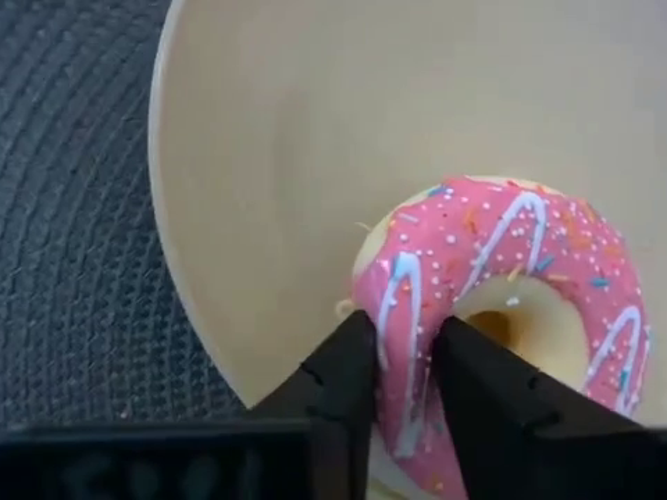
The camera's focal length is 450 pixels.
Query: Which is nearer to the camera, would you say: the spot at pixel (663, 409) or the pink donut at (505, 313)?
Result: pink donut at (505, 313)
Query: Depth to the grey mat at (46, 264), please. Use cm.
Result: 12.7
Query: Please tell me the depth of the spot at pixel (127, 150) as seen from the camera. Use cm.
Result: 13.0
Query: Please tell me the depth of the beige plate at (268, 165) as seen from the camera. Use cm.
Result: 11.9
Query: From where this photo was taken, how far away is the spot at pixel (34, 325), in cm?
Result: 12.6
